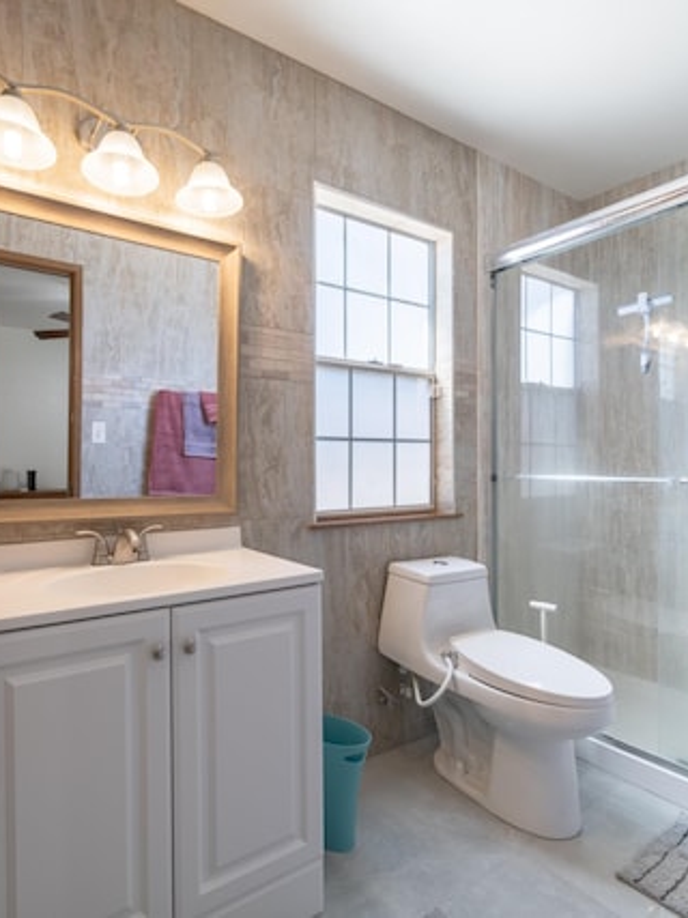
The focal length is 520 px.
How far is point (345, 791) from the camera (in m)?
1.502
